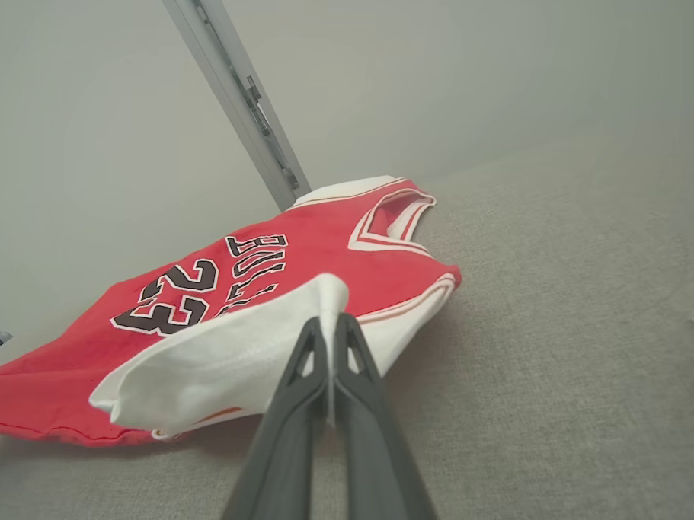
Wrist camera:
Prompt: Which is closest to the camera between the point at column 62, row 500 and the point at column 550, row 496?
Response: The point at column 550, row 496.

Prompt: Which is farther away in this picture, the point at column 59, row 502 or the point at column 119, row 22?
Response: The point at column 119, row 22.

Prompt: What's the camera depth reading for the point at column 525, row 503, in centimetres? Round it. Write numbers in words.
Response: Thirteen centimetres.

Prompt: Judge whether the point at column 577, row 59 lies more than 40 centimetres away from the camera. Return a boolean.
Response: True

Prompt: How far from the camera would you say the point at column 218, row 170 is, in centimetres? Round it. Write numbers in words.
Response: Seventy centimetres.

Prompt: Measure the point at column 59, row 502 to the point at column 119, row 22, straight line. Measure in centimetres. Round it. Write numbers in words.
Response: Sixty-six centimetres.

